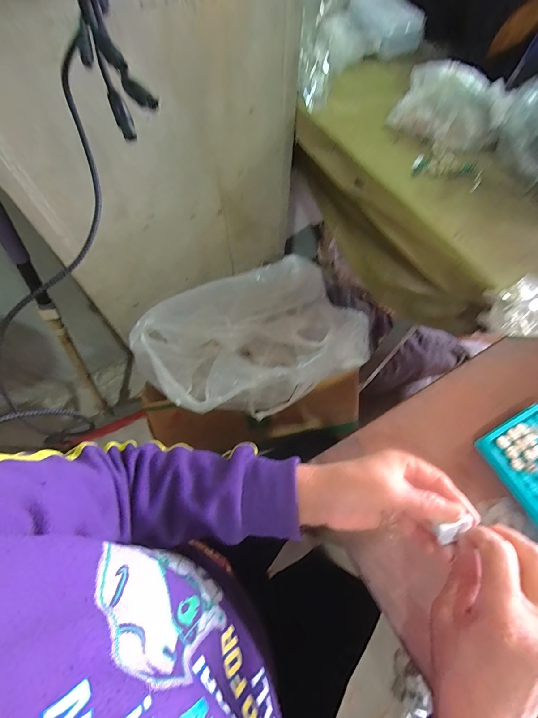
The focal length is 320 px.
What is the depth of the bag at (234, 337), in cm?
56.3
